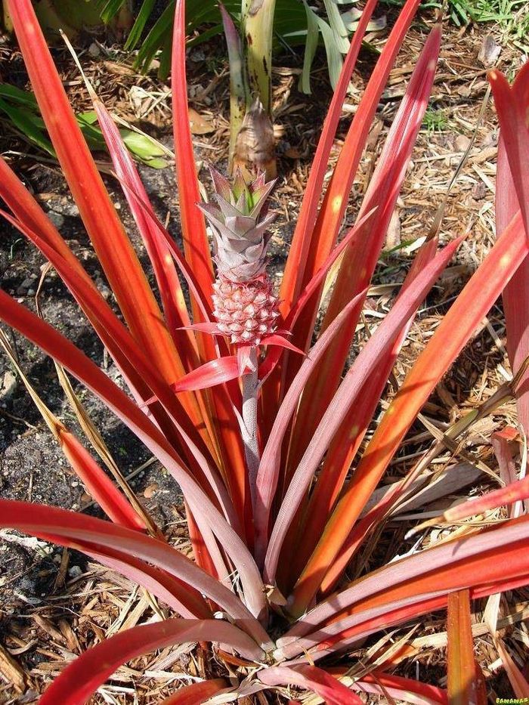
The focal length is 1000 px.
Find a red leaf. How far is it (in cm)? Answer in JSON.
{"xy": [366, 243], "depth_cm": 101.9}
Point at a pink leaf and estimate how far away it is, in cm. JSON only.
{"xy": [209, 375], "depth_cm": 88.4}
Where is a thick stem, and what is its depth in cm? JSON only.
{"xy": [250, 422], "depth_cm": 94.4}
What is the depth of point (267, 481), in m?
0.96
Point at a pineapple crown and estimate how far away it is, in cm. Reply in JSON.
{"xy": [240, 224], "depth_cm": 81.7}
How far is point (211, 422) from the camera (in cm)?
102.1
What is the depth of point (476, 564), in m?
0.89
